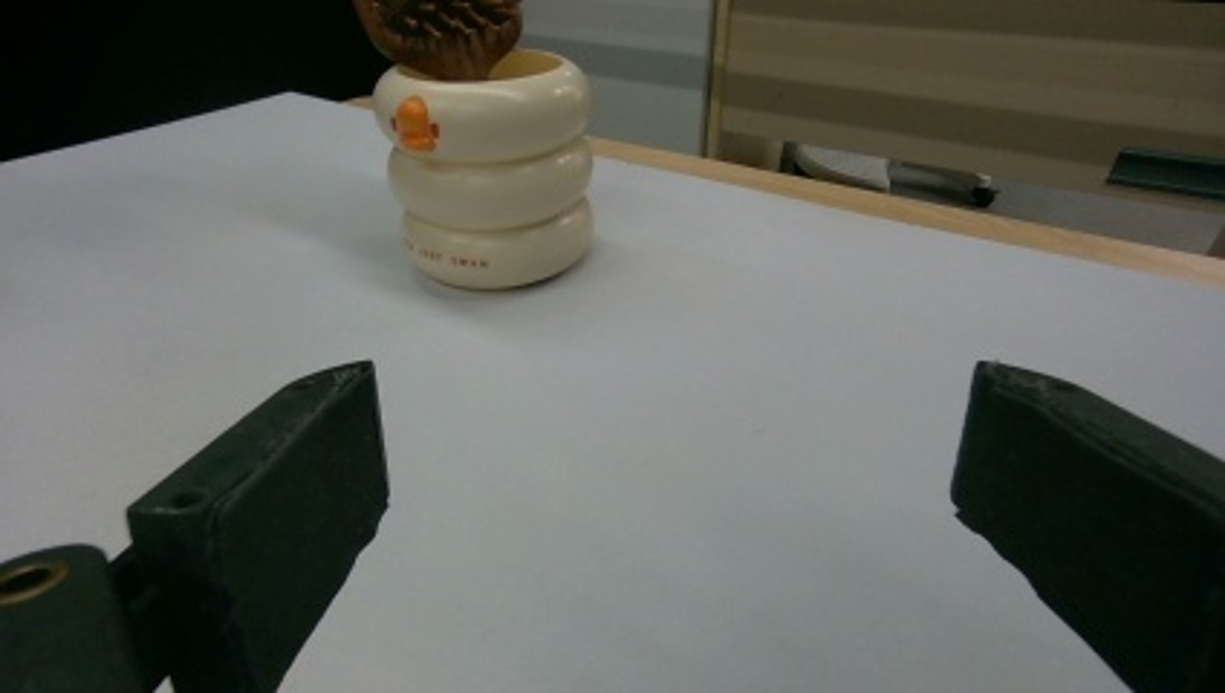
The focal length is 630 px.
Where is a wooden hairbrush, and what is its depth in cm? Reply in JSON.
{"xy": [443, 36], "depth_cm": 27.7}
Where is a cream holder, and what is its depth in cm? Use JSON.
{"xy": [492, 151], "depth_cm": 27.3}
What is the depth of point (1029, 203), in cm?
175.5
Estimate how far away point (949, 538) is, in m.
0.20
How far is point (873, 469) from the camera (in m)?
0.22
